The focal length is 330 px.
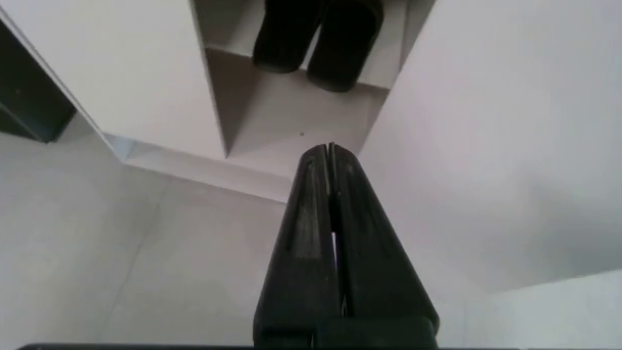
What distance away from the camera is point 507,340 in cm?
70.2

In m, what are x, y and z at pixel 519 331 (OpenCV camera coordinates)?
(0.441, 0.331, 0.708)

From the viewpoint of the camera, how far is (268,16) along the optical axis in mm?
524

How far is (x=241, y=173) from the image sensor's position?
2.563 ft

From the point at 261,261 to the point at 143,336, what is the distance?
277mm

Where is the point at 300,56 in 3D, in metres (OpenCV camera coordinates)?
(-0.017, -0.181, 0.506)

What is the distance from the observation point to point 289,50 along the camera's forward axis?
1.667 ft

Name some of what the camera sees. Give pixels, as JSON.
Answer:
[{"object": "floor", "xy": [103, 246]}]

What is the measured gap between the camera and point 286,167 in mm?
658

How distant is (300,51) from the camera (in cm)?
50.9

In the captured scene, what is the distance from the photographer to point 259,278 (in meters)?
0.716

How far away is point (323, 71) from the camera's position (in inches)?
19.38
